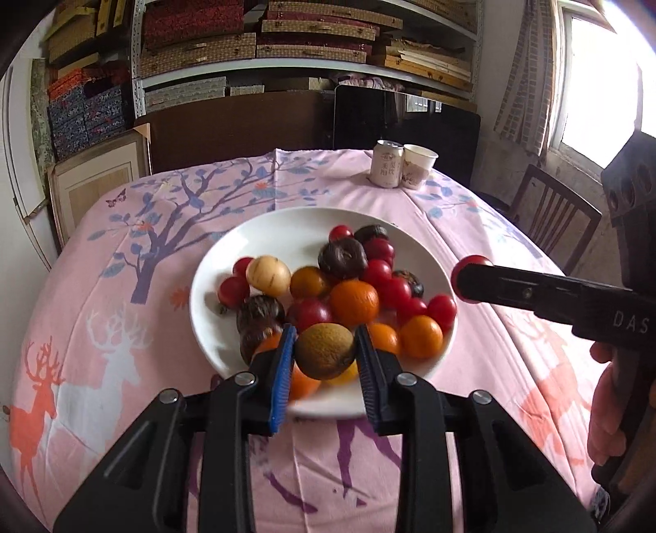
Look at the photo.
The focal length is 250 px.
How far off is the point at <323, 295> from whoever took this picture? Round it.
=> Maybe 9 inches.
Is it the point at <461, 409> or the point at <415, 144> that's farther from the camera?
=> The point at <415, 144> is the more distant one.
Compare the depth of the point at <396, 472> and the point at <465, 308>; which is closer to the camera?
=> Looks like the point at <396, 472>.
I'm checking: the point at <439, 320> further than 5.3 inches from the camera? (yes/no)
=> Yes
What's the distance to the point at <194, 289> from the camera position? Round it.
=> 8 inches, roughly.
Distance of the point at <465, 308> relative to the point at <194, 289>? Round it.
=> My estimate is 11 inches.
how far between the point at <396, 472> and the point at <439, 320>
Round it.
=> Roughly 5 inches.
